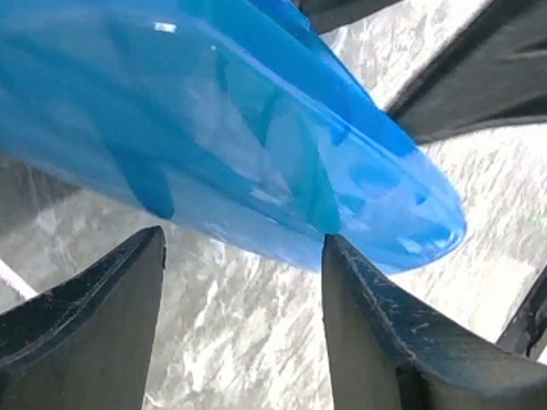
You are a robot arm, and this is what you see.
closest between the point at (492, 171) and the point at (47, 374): The point at (47, 374).
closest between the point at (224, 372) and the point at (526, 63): The point at (526, 63).
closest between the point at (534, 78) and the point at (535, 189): The point at (534, 78).
